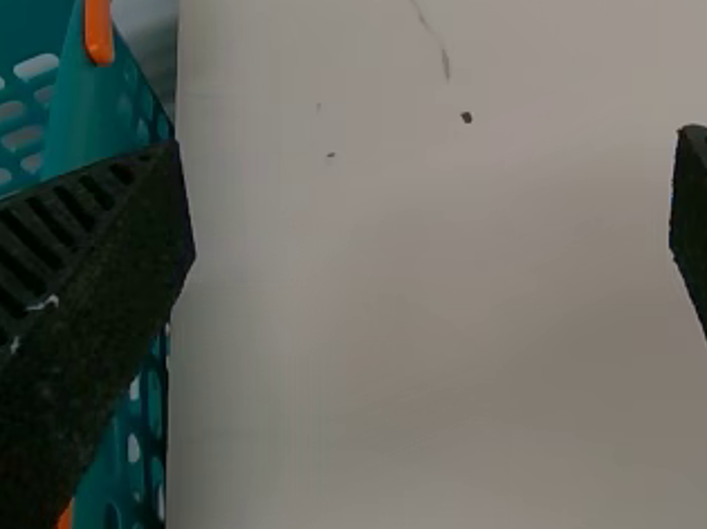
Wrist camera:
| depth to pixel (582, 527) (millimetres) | 246 |
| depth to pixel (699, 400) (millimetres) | 251 |
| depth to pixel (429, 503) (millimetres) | 268 |
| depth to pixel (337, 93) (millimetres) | 384 |
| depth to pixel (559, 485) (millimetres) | 255 |
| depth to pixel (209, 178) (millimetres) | 383 |
